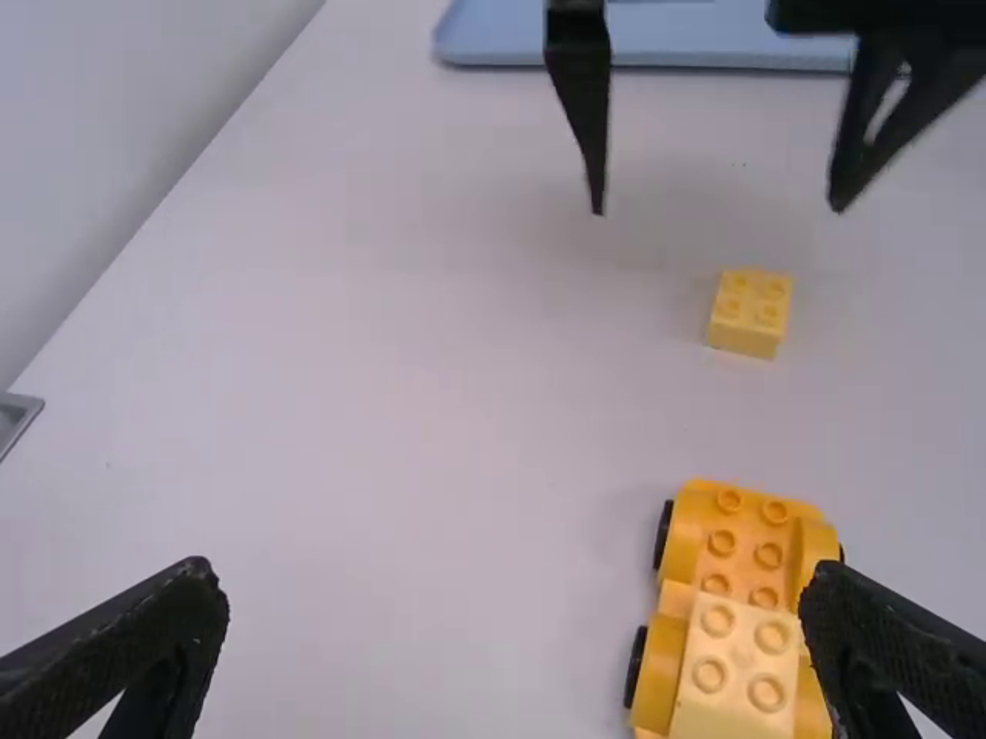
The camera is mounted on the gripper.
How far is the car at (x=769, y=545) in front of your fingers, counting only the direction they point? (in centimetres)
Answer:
9.2 cm
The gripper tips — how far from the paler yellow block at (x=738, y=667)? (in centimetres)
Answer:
11.7 cm
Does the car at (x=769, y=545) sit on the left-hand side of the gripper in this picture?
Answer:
no
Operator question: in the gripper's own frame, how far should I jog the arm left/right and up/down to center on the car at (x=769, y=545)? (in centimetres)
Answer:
right: 9.2 cm / down: 7.3 cm
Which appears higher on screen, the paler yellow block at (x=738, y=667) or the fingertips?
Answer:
the fingertips
